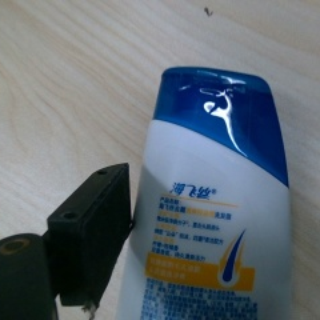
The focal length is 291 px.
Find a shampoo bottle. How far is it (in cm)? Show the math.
Pixel: (216, 220)
Opposite edges: (139, 193), (288, 193)
Span in the image = 288 - 139 = 149 px
True span ≈ 5.1 cm
Distance from the camera = focal length * true span / span in the image = 291 * 5.1 / 149 = 10.0 cm
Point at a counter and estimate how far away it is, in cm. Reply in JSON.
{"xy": [16, 134], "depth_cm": 13.7}
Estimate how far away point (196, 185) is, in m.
0.092
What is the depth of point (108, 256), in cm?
7.7
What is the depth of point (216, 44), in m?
0.135
